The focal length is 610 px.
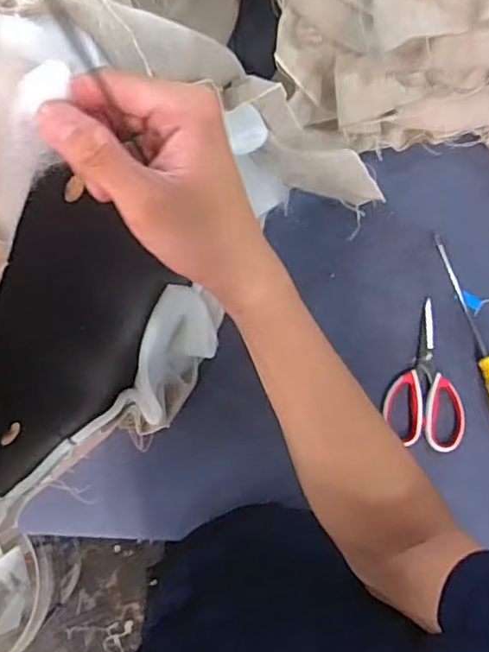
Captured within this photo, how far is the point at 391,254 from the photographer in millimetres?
802

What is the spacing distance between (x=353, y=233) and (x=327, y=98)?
0.591 feet

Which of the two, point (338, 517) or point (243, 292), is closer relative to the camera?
point (243, 292)

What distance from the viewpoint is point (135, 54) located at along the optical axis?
38.8cm

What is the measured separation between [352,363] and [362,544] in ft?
1.222

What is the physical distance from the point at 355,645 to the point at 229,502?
422mm

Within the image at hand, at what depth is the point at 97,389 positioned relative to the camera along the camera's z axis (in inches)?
26.17

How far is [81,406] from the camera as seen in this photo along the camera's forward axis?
650mm

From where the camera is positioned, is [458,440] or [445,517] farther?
[458,440]

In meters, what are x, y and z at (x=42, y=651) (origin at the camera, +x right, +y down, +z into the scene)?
(-0.439, 0.709, 1.390)

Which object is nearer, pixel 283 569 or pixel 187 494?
pixel 283 569

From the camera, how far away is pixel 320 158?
628 millimetres

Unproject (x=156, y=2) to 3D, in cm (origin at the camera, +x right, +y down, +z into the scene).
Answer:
(-10.4, -38.8, 72.6)

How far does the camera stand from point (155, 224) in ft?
0.959

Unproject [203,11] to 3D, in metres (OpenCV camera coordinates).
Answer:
(-0.054, -0.416, 0.801)

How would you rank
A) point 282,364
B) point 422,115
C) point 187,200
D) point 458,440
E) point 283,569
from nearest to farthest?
point 187,200, point 282,364, point 283,569, point 458,440, point 422,115

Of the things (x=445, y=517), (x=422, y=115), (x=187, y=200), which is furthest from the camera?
(x=422, y=115)

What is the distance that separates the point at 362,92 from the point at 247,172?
0.720 feet

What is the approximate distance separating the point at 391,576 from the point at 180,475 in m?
0.405

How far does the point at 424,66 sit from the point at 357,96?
0.143m

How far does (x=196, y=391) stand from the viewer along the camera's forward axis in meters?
0.750

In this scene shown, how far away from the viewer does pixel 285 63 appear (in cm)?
76.1

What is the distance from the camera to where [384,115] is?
77.3 centimetres
